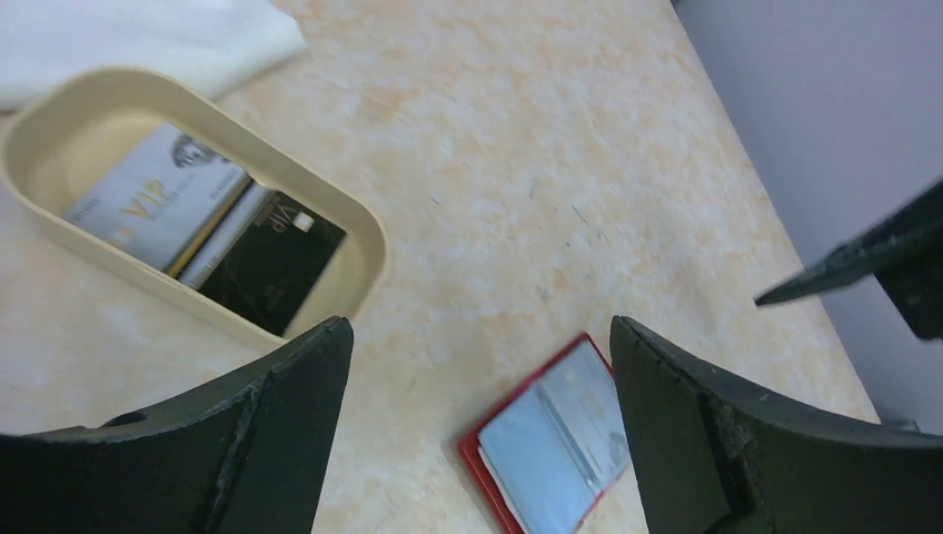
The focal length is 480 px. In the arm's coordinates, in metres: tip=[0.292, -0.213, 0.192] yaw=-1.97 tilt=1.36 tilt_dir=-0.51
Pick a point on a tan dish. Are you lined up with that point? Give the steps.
Tan dish: at (73, 134)
Going straight down, the gripper lands at: (344, 415)
Gap right in the picture ≈ -0.174 m
Gap up in the picture ≈ 0.136 m
Picture right, in the arm's axes = (cos(yaw), sin(yaw)) = (cos(-1.97), sin(-1.97)) = (-0.389, -0.921)
Picture up, in the arm's axes = (-sin(yaw), cos(yaw)) = (0.921, -0.389)
Move = gap right × picture right + gap up × picture up = -0.174 × (-0.389, -0.921) + 0.136 × (0.921, -0.389) = (0.193, 0.107) m
Target = tip + move = (0.292, -0.213) + (0.193, 0.107) = (0.485, -0.106) m
Length of the move = √(0.193² + 0.107²) = 0.221 m
Lined up (within 0.02 m)? 0.221 ≥ 0.02, so no
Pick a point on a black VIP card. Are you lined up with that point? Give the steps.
Black VIP card: at (260, 283)
Going straight down, the gripper lands at: (344, 415)
Gap right in the picture ≈ -0.061 m
Gap up in the picture ≈ 0.068 m
Picture right, in the arm's axes = (cos(yaw), sin(yaw)) = (cos(-1.97), sin(-1.97)) = (-0.389, -0.921)
Picture up, in the arm's axes = (-sin(yaw), cos(yaw)) = (0.921, -0.389)
Move = gap right × picture right + gap up × picture up = -0.061 × (-0.389, -0.921) + 0.068 × (0.921, -0.389) = (0.086, 0.030) m
Target = tip + move = (0.292, -0.213) + (0.086, 0.030) = (0.378, -0.183) m
Length of the move = √(0.086² + 0.030²) = 0.091 m
Lined up (within 0.02 m)? 0.091 ≥ 0.02, so no
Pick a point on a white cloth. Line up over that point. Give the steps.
White cloth: at (207, 41)
Going straight down, the gripper lands at: (344, 415)
Gap right in the picture ≈ -0.126 m
Gap up in the picture ≈ 0.218 m
Picture right, in the arm's axes = (cos(yaw), sin(yaw)) = (cos(-1.97), sin(-1.97)) = (-0.389, -0.921)
Picture up, in the arm's axes = (-sin(yaw), cos(yaw)) = (0.921, -0.389)
Move = gap right × picture right + gap up × picture up = -0.126 × (-0.389, -0.921) + 0.218 × (0.921, -0.389) = (0.250, 0.031) m
Target = tip + move = (0.292, -0.213) + (0.250, 0.031) = (0.542, -0.182) m
Length of the move = √(0.250² + 0.031²) = 0.252 m
Lined up already (within 0.02 m)? 0.252 ≥ 0.02, so no
